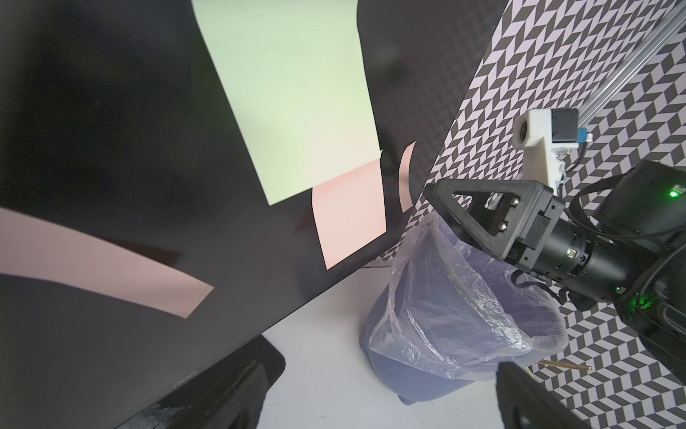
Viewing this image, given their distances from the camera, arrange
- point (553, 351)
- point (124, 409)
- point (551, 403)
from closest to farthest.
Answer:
point (551, 403) < point (124, 409) < point (553, 351)

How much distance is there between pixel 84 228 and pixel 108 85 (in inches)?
1.82

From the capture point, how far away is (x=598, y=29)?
0.424m

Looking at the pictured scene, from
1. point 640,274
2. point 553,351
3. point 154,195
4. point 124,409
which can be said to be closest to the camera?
point 154,195

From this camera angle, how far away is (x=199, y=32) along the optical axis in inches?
3.31

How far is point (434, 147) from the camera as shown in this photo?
0.290 meters

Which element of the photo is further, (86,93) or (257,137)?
(257,137)

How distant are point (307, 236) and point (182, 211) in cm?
9.0

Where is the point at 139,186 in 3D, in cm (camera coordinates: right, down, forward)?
(-7.3, -0.9, 9.4)

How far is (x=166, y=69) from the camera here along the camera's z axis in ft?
0.273

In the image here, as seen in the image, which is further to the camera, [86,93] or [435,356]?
[435,356]

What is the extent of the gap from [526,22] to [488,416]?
2.262 ft

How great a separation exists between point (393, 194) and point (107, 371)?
9.67 inches

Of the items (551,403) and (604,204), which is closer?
(551,403)

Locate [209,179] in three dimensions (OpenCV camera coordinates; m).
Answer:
(-0.058, -0.014, 0.112)

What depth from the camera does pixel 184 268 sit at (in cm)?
12.7

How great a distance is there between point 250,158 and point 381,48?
0.092 meters

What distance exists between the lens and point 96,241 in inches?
3.72

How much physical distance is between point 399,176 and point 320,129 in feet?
0.465

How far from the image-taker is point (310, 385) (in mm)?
379

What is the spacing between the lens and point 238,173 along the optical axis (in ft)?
0.395

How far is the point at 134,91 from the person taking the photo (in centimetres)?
8.1

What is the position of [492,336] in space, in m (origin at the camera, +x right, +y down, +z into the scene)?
(0.170, 0.129, 0.262)
